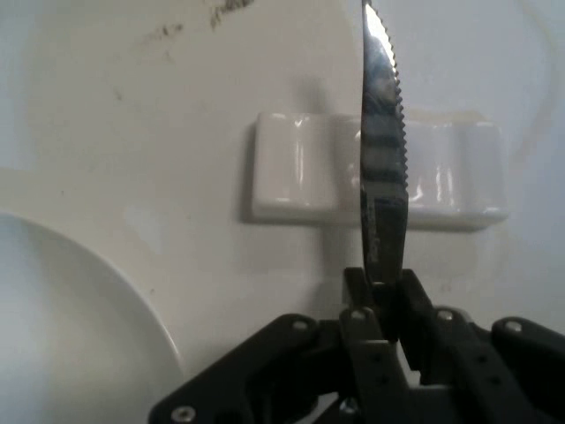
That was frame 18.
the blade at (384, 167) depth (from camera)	17.0 centimeters.
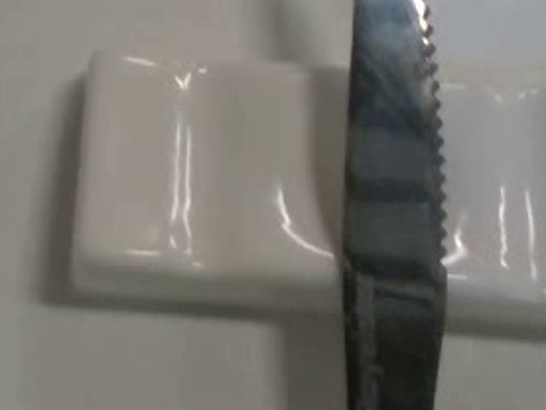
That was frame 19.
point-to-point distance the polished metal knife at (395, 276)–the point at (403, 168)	1.8 centimeters.
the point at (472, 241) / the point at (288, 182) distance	3.2 centimeters.
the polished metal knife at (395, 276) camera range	20.0 centimeters.
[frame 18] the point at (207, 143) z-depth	22.2 centimeters.
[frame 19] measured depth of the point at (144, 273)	19.5 centimeters.
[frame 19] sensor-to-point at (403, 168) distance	20.2 centimeters.
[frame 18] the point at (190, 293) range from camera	20.8 centimeters.
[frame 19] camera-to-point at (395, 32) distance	20.6 centimeters.
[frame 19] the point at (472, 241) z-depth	20.5 centimeters.
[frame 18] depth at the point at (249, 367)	11.8 centimeters.
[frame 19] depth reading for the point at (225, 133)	20.5 centimeters.
